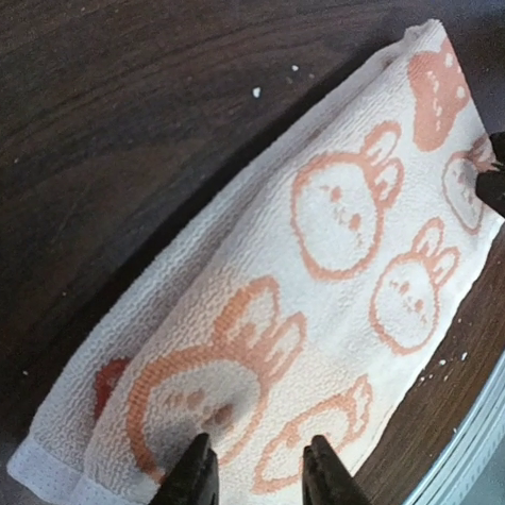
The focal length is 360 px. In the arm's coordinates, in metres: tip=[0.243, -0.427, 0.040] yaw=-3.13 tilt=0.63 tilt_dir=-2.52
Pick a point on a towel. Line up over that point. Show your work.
Towel: at (286, 321)
Spot straight below the gripper: (234, 427)
Offset right in the image ≈ 0.018 m
Offset up in the image ≈ 0.034 m
Image right, in the arm's axes = (cos(yaw), sin(yaw)) = (cos(-3.13), sin(-3.13)) = (-1.000, -0.012)
Image up, in the arm's axes = (-sin(yaw), cos(yaw)) = (0.012, -1.000)
Move = offset right × image right + offset up × image up = 0.018 × (-1.000, -0.012) + 0.034 × (0.012, -1.000) = (-0.018, -0.034) m
Target = tip + move = (0.243, -0.427) + (-0.018, -0.034) = (0.225, -0.461) m
Length of the move = √((-0.018)² + (-0.034)²) = 0.038 m
Lined up already (within 0.02 m)? 0.038 ≥ 0.02, so no
